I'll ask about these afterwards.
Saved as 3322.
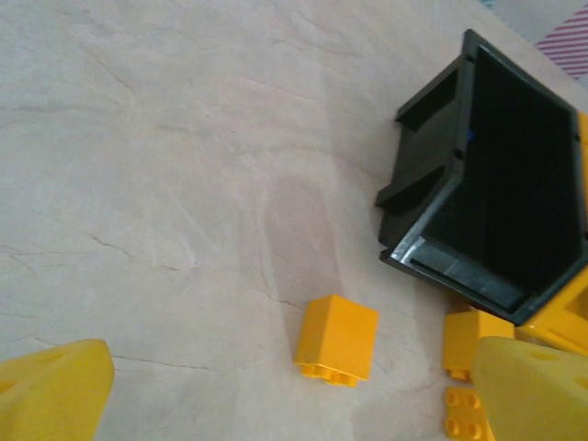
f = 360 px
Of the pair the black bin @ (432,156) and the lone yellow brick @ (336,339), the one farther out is the black bin.
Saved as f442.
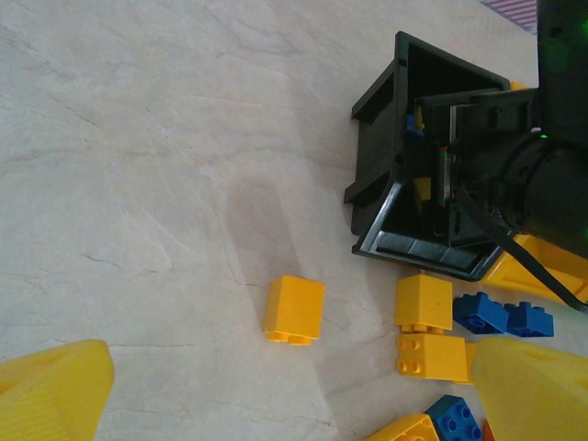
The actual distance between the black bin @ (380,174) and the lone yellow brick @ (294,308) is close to 0.112 meters.
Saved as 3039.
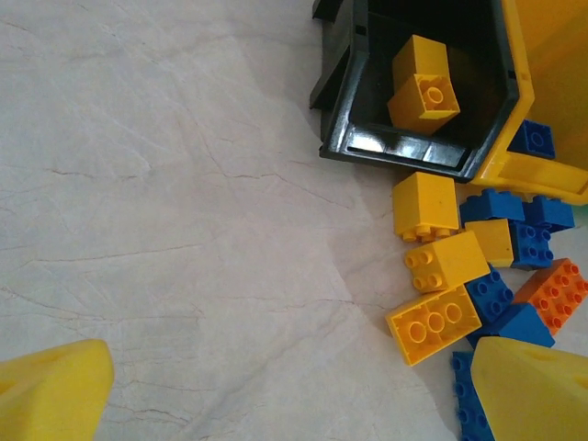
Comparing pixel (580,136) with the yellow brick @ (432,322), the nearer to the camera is the yellow brick @ (432,322).
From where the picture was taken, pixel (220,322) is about 0.215 meters away.
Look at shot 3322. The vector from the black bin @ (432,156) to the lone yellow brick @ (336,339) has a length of 0.132 meters.
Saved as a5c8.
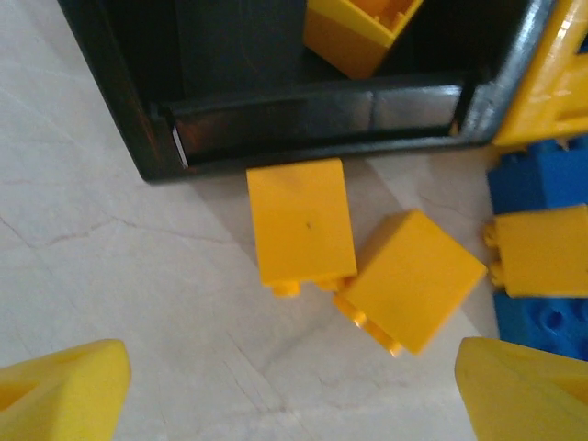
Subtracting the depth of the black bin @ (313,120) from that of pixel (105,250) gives 0.032 meters.
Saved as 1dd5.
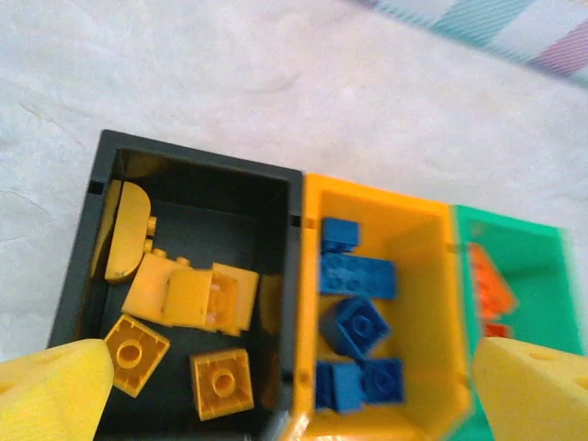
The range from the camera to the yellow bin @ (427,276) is 0.267 meters.
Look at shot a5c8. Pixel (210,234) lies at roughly 0.148 meters from the camera.
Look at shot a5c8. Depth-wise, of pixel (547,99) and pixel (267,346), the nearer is pixel (547,99).
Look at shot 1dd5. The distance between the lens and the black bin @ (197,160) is 0.211 meters.
